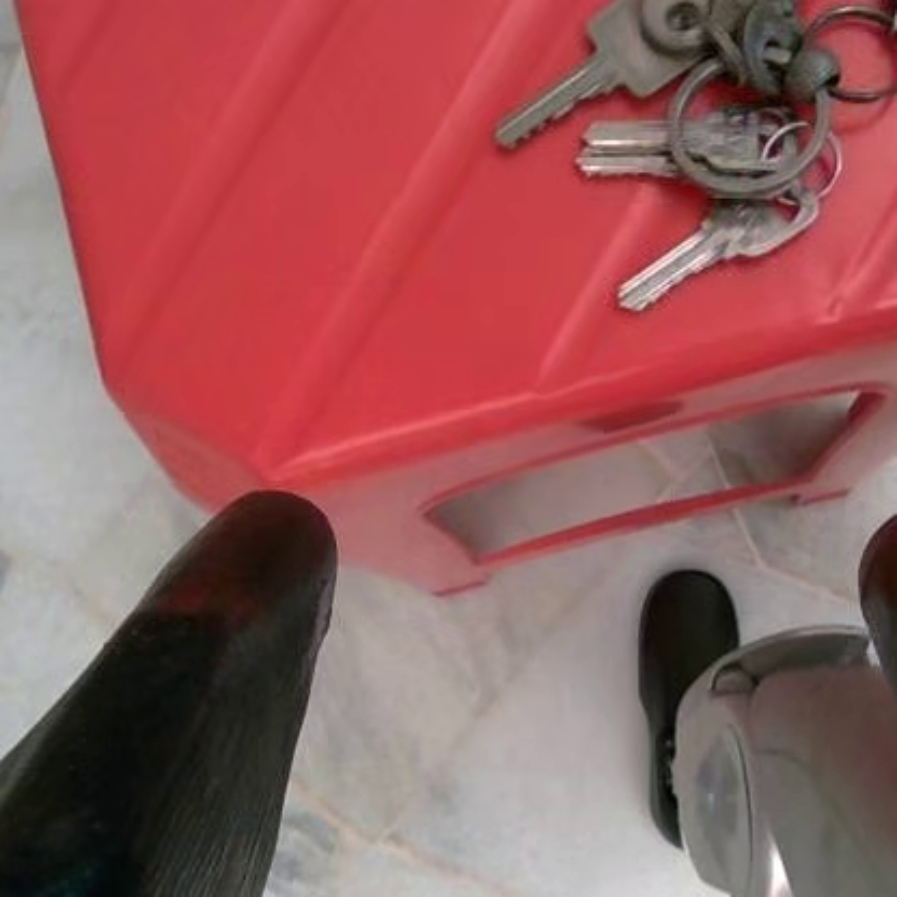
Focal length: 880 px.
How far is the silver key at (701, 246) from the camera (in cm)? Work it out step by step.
Actual size ≈ 4.5 cm
Edges: (630, 278), (813, 197)
Apparent size = √((813 − 630)² + (278 − 197)²) = 200 px
Distance = focal length × actual size / apparent size = 880 × 4.5 / 200 = 19.8 cm
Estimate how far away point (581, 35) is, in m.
0.21
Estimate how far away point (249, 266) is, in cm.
22.0
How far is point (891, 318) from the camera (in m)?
0.20
